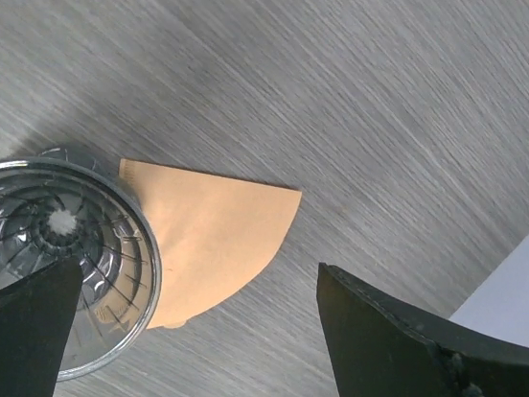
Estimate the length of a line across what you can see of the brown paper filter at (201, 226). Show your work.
Physical size ≈ 10.3 cm
Opposite edges: (185, 320), (211, 176)
Size in the image = √((211 − 185)² + (320 − 176)²) = 146 px
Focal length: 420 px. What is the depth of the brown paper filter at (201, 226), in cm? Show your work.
Distance = focal length × physical size ÷ size in the image = 420 × 10.3 ÷ 146 = 29.6 cm
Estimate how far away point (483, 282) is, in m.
0.349
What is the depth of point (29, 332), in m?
0.107
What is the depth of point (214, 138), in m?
0.260
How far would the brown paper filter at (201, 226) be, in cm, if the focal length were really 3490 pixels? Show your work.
Distance = focal length × physical size ÷ size in the image = 3490 × 10.3 ÷ 146 = 246.2 cm
